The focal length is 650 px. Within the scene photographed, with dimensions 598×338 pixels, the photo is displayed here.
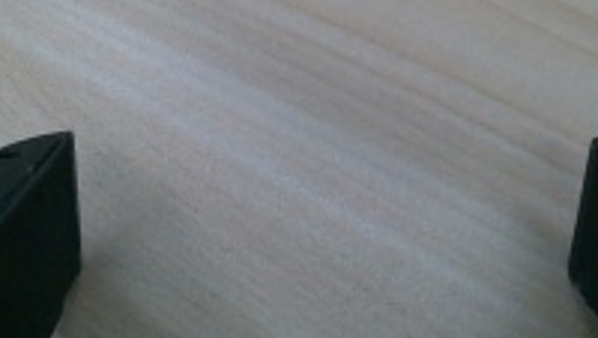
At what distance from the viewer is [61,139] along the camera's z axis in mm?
80

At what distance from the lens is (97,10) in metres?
0.123

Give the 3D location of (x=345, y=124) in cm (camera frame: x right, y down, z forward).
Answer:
(0.8, -0.8, 11.6)

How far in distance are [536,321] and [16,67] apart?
0.326ft

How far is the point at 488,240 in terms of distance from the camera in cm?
10.8

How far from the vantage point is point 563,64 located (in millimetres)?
123

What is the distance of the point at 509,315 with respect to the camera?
0.103 meters

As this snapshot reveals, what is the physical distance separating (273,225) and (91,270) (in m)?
0.030

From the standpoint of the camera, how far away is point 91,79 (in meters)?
0.117

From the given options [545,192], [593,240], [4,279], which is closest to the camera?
[4,279]

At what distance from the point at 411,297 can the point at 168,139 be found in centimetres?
4.8

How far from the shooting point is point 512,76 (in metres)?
0.122

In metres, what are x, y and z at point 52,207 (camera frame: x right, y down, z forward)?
(-0.030, 0.005, 0.077)

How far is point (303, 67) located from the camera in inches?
4.74

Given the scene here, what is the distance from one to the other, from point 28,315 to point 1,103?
5.5 centimetres

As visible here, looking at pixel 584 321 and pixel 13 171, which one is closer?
pixel 13 171

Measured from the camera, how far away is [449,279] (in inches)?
4.13

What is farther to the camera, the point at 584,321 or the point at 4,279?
the point at 584,321

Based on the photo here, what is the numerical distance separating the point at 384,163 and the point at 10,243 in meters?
0.065

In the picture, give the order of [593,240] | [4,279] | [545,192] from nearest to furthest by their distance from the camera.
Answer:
[4,279] < [593,240] < [545,192]

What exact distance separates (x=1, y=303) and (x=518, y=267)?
0.077 meters

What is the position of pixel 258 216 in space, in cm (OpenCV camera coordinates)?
(-0.7, 0.8, 10.8)
